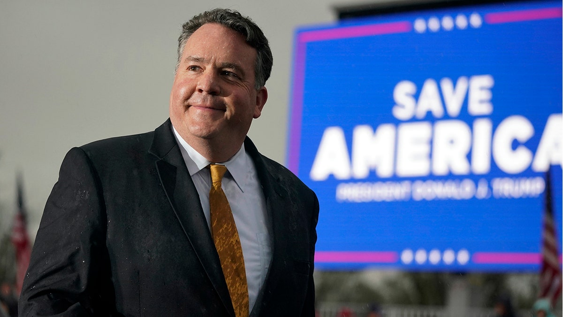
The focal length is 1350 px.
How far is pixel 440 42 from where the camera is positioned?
12504 millimetres

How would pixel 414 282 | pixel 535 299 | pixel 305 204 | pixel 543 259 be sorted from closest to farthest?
pixel 305 204, pixel 543 259, pixel 535 299, pixel 414 282

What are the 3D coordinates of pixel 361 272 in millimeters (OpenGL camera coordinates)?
(1816, -2593, -30781)

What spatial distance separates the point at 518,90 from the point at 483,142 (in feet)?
1.78

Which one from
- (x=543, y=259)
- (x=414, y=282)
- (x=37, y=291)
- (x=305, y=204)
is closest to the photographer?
(x=37, y=291)

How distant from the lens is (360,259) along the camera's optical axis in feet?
40.5

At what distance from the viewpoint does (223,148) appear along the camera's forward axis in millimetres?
2828

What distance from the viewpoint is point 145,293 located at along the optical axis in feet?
8.02

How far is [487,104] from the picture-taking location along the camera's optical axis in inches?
468

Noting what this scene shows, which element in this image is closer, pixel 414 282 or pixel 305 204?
pixel 305 204

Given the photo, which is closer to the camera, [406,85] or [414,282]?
[406,85]

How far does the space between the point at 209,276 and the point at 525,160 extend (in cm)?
925

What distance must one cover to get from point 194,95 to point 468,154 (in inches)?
362

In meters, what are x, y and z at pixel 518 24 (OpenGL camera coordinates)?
(2.09, 1.18, -11.92)

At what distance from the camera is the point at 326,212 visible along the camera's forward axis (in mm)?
12737

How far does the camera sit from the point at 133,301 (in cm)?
245

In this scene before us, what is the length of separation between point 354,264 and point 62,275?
1011 centimetres

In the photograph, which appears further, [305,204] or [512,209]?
[512,209]

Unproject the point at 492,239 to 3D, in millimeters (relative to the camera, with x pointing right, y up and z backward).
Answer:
(1792, -684, -11430)

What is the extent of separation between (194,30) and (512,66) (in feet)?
30.5

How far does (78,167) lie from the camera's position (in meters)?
2.53

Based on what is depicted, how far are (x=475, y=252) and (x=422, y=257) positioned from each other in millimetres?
541

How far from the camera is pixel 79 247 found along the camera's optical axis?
2.40 m
